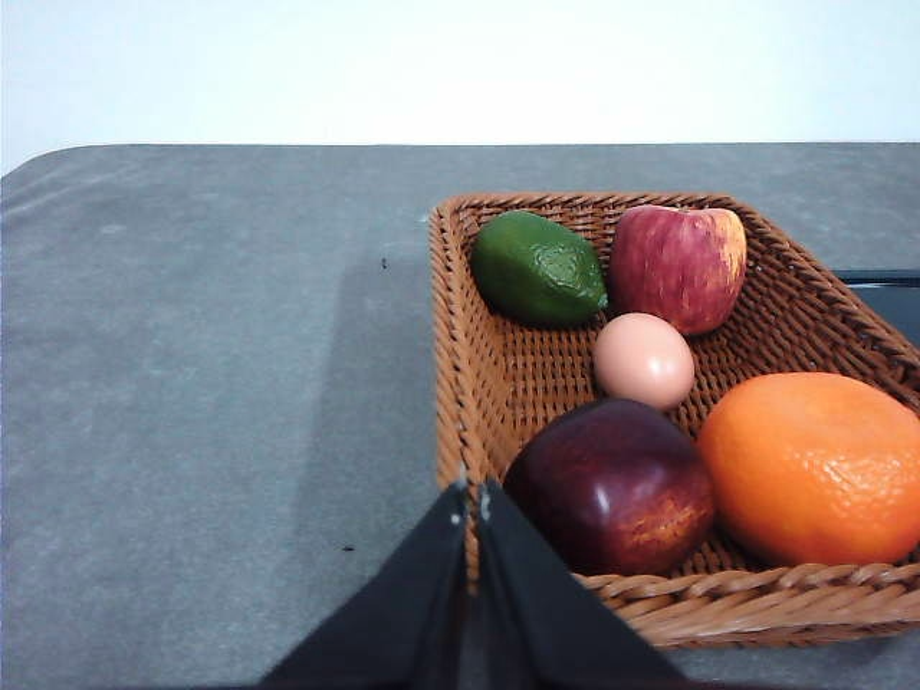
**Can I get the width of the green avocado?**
around 58 mm

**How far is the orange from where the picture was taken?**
around 205 mm

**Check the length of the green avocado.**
around 82 mm

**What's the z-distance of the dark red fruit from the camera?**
around 196 mm

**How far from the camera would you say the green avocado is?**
around 345 mm

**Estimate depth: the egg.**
around 287 mm

